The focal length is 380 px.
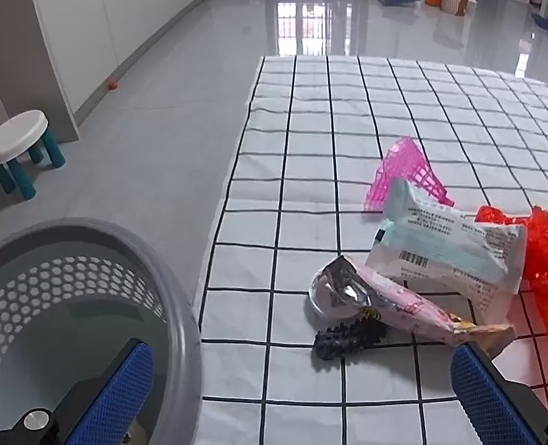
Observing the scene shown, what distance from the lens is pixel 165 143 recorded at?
118.2 centimetres

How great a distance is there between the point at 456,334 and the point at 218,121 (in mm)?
1185

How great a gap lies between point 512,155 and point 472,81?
18.7 centimetres

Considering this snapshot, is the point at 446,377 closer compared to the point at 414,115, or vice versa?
the point at 446,377

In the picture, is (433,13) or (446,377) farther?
(433,13)

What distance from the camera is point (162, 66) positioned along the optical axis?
1.65m

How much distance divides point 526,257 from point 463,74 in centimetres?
39.1

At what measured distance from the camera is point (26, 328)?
31.4 centimetres

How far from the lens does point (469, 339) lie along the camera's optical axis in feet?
0.61

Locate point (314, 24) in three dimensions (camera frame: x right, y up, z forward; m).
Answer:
(0.221, 1.186, 1.996)

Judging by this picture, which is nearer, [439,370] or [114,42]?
[439,370]

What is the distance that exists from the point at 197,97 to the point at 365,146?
3.848 ft

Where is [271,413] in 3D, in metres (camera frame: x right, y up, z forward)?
(-0.003, -0.110, 0.196)

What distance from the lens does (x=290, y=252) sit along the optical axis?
10.84 inches

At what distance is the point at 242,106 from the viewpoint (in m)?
1.32

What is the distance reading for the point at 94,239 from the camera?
281 millimetres

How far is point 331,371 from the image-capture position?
212 mm

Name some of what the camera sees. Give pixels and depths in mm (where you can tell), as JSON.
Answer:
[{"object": "white wrapper", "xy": [449, 251], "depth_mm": 213}, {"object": "grey perforated basket", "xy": [181, 330], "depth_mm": 213}, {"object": "pink snack packet", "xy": [400, 312], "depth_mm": 198}, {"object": "black-and-white checked cloth", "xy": [364, 440], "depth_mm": 180}, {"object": "pink mesh shuttlecock", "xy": [400, 178]}, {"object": "white stool", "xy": [20, 145], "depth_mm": 935}]
